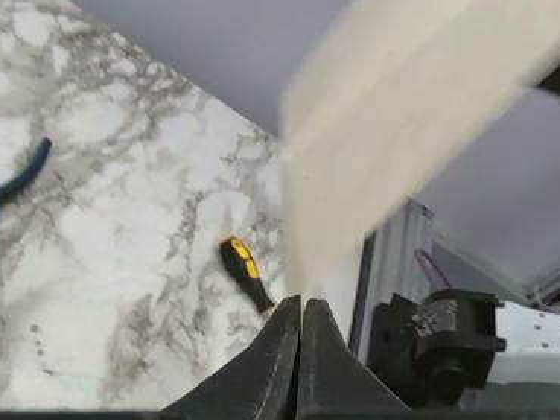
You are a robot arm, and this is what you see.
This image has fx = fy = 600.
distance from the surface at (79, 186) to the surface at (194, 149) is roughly 148 millimeters
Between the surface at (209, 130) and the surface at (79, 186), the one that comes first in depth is the surface at (79, 186).
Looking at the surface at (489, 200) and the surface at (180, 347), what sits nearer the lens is the surface at (180, 347).
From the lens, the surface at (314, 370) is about 95 millimeters away.
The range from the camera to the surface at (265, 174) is 712 millimeters.
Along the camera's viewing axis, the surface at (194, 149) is 671 millimeters out.
